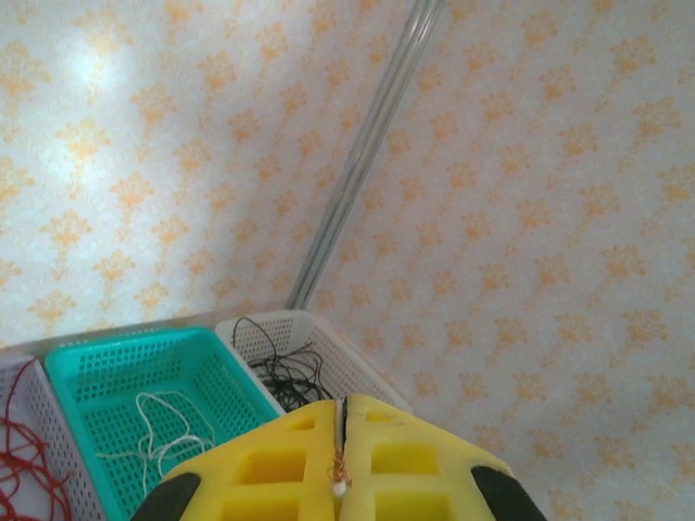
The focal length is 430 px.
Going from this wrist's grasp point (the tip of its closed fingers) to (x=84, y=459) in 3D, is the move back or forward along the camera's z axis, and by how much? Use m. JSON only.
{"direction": "forward", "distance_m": 0.399}

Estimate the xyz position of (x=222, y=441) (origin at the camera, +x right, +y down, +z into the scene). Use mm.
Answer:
(-195, 292, 690)

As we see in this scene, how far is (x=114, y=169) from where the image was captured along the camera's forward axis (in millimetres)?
544

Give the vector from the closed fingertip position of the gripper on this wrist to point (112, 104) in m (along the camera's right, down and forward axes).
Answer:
(-0.272, -0.220, 0.406)

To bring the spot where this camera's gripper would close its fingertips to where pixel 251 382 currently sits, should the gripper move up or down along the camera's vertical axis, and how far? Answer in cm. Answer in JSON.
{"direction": "down", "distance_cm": 16.3}

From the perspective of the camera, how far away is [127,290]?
2.170ft

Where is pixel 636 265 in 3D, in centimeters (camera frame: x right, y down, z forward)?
(41.5, 0.5, 59.7)

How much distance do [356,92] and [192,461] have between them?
777 millimetres

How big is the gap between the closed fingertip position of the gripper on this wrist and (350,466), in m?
0.028

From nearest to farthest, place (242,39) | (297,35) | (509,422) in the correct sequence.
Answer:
(242,39) → (297,35) → (509,422)

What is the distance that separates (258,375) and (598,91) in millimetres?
764

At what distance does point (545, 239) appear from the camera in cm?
66.9

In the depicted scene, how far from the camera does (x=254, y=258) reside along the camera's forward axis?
2.715ft

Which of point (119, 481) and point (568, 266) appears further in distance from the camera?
point (568, 266)

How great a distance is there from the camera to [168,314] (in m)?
0.751

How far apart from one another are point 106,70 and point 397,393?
70.3 cm

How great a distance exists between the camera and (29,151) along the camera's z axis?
1.533ft

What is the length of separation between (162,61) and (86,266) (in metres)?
0.296

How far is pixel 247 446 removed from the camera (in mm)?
70

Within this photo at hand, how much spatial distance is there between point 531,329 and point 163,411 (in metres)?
0.616

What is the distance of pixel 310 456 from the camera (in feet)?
0.228

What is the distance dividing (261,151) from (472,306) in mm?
448

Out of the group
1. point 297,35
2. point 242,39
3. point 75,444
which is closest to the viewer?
point 75,444

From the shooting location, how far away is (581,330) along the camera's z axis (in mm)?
646

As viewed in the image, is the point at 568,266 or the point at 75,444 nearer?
the point at 75,444

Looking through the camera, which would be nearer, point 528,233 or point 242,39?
point 242,39

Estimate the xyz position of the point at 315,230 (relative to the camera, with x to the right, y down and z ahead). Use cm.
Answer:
(-5.7, -6.6, 90.8)
